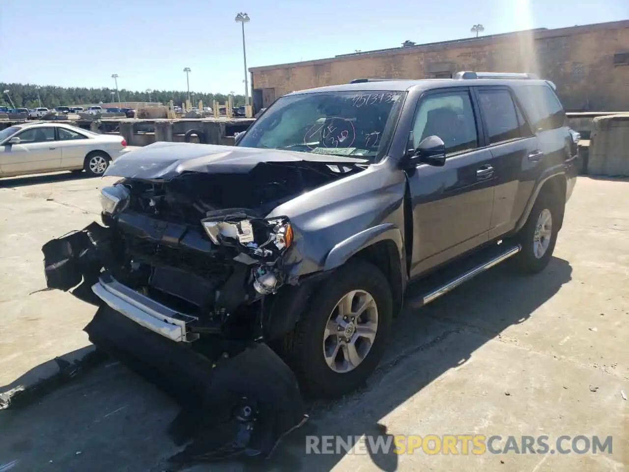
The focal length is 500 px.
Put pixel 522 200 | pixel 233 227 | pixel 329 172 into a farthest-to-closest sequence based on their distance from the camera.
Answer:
pixel 522 200 → pixel 329 172 → pixel 233 227

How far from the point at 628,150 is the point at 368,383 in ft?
36.3

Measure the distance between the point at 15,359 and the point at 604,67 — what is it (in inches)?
1000

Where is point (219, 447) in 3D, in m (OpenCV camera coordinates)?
(-0.52, 1.15, 2.72)

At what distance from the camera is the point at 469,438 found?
114 inches

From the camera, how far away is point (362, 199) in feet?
10.4

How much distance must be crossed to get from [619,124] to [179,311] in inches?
472

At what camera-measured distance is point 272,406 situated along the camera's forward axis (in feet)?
8.84

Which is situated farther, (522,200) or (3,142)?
(3,142)

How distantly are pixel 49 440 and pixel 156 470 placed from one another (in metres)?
0.77

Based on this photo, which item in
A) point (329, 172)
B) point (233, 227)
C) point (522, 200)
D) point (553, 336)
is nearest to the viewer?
point (233, 227)

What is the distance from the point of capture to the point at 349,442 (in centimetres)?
285

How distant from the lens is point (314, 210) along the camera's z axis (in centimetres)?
289

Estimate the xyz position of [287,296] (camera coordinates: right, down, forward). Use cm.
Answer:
(-15, 33, 274)

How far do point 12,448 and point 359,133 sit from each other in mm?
3013

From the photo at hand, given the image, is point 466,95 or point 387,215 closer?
point 387,215

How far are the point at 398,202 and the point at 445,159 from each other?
69cm

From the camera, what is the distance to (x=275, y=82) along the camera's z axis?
39000mm

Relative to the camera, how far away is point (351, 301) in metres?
3.13

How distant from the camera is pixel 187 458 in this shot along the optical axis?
2.70 meters

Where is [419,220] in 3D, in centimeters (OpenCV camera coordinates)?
(77, -12, 362)

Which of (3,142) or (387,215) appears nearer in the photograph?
(387,215)

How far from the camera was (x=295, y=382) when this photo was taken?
2.79 m
